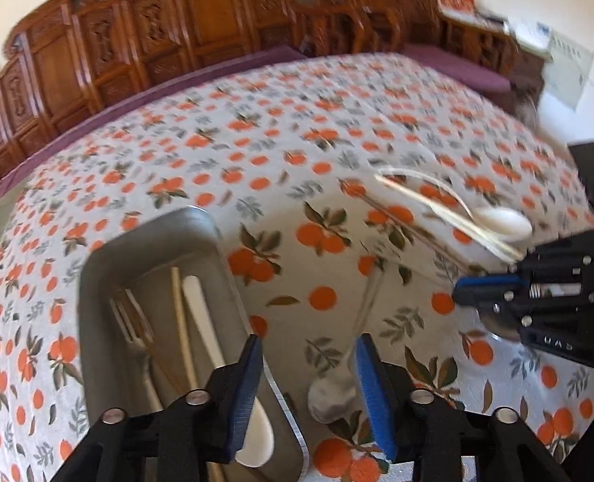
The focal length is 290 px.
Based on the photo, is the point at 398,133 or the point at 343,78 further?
the point at 343,78

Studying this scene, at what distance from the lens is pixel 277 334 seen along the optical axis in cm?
20.3

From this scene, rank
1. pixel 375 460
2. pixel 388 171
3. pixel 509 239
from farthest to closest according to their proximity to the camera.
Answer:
pixel 388 171 > pixel 509 239 > pixel 375 460

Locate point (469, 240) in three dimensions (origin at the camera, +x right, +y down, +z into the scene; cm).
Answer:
(16.3, -0.4, 24.3)

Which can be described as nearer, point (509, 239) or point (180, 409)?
point (180, 409)

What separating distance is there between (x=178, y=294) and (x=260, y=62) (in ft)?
3.412

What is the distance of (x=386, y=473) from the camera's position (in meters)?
0.133

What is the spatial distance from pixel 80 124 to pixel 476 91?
1570 mm

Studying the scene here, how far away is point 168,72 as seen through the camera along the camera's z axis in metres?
0.988

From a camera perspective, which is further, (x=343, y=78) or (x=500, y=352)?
(x=343, y=78)

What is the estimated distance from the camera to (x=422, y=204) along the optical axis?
27.6 centimetres

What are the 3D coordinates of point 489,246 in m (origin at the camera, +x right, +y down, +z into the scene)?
(0.176, 0.001, 0.225)

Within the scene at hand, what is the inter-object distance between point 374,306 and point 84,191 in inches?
16.95

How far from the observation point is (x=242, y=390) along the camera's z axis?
0.268 feet

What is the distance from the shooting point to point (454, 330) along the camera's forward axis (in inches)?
7.51

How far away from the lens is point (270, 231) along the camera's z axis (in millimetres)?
265

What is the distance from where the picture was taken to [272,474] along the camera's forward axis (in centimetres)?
14.0

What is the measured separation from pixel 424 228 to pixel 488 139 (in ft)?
0.837

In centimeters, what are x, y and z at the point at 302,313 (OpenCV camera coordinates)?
(0.4, 5.4, 21.2)

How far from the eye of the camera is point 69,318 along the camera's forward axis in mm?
221

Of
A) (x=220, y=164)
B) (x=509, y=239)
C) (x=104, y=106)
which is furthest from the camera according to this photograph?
(x=104, y=106)

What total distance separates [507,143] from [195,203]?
18.22 inches

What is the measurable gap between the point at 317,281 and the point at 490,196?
230mm
